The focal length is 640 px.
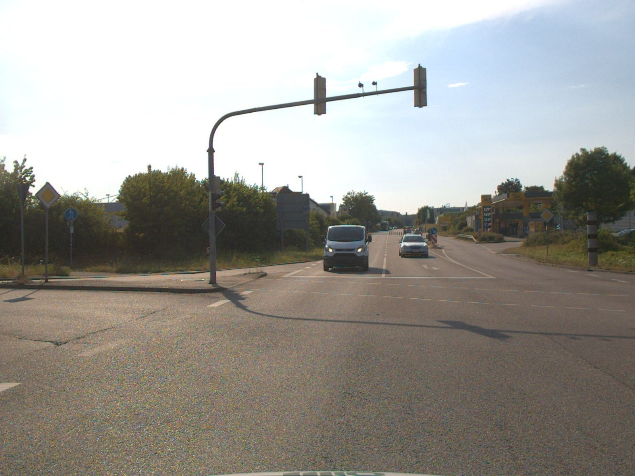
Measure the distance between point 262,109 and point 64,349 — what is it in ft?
42.9

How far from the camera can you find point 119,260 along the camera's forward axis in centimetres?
3607

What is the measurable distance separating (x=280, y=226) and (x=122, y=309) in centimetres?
3509

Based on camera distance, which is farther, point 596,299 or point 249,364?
point 596,299

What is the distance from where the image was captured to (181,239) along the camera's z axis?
39.7 m

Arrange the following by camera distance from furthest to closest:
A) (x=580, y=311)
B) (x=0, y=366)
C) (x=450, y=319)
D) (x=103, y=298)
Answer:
(x=103, y=298) > (x=580, y=311) > (x=450, y=319) > (x=0, y=366)

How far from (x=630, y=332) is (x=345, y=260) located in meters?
17.3

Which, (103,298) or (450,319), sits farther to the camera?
(103,298)

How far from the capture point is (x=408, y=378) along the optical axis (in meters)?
7.00

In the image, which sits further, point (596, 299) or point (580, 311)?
point (596, 299)

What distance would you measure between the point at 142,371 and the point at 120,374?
0.83 ft

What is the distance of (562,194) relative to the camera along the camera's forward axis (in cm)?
5638

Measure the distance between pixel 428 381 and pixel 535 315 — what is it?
6501 millimetres

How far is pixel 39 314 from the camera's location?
12686mm

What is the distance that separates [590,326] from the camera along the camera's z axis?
36.5 ft

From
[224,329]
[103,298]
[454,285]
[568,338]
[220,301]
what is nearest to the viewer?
[568,338]

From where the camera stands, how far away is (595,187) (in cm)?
5725

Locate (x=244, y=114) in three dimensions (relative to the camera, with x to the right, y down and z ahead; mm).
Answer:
(-2395, -3834, 20830)

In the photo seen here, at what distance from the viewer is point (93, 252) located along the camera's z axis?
118ft

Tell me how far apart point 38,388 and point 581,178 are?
183 feet

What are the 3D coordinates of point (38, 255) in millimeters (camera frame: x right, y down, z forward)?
(-15356, 930, 34880)

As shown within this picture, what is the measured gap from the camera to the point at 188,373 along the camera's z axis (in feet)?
23.8

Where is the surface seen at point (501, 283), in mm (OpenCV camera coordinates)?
(5756, 1366, 20198)
